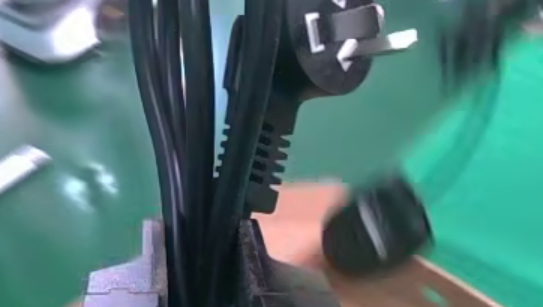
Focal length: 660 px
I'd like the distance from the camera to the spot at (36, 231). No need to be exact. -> 59 cm.
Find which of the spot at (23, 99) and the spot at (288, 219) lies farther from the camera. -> The spot at (23, 99).
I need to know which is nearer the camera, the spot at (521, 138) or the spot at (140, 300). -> The spot at (140, 300).
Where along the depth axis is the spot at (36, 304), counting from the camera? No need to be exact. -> 53 cm.
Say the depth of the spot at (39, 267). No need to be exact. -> 56 cm.
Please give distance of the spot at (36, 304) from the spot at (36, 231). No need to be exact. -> 9 cm.
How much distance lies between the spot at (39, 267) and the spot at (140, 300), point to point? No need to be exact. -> 48 cm.
